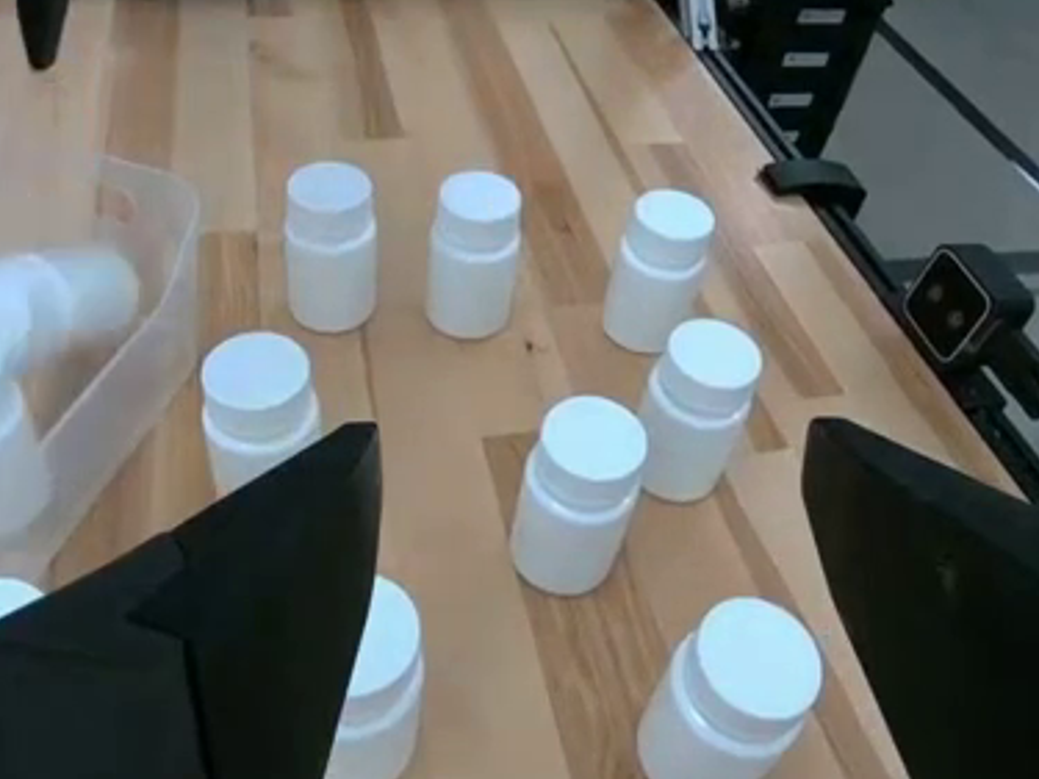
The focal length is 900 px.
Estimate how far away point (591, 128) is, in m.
0.575
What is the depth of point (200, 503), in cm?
34.2
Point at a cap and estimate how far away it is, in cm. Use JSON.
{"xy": [591, 433], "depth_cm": 29.9}
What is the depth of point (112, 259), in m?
0.372
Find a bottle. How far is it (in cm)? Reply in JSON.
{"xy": [741, 686], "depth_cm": 24.1}
